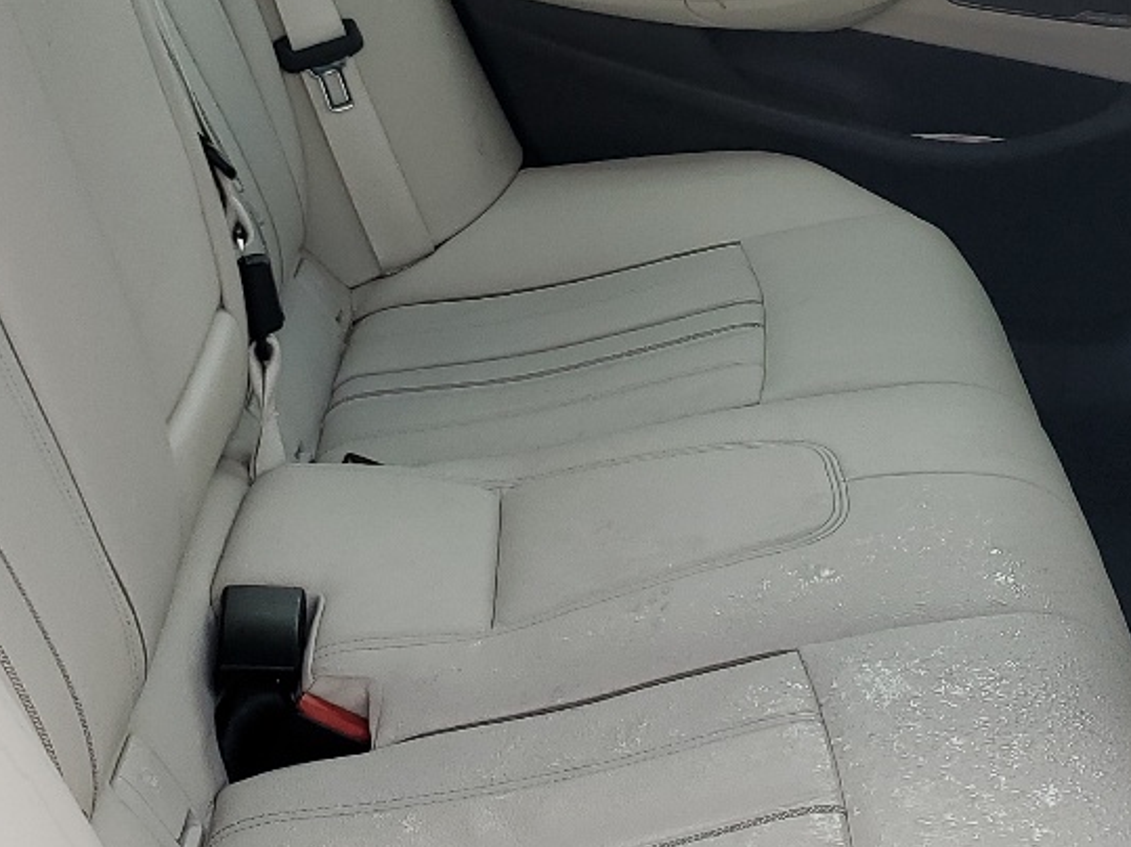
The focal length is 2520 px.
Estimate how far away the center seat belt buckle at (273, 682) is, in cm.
146.8
